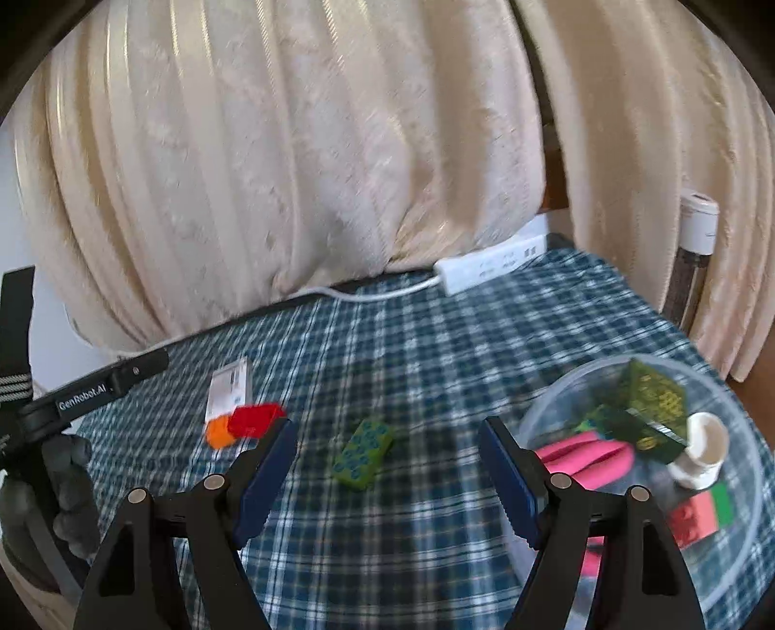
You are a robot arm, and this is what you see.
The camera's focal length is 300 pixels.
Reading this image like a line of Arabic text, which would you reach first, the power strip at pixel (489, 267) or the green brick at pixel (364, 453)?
The power strip.
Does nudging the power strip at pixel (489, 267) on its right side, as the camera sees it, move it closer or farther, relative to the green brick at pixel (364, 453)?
Closer.
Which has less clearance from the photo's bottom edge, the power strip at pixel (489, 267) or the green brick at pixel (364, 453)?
The green brick.
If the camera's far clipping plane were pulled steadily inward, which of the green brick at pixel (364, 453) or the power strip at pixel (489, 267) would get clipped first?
The power strip.
